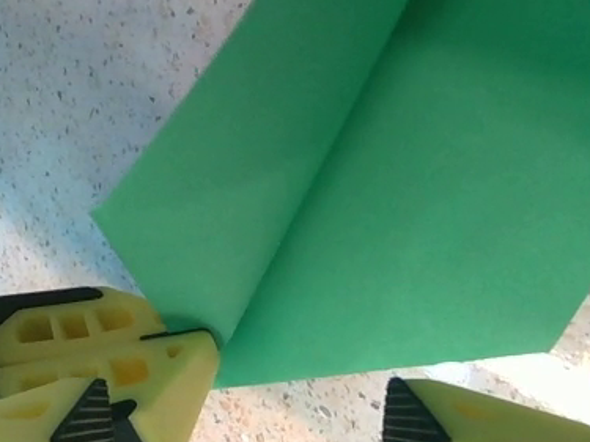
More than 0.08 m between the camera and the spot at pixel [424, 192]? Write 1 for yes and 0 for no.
1
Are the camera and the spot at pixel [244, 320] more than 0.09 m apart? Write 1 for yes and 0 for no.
1
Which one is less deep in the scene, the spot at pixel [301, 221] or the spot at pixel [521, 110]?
spot at pixel [521, 110]
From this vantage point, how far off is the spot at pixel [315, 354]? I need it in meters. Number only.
0.199
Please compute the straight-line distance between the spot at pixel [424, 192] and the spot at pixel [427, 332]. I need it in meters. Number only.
0.039
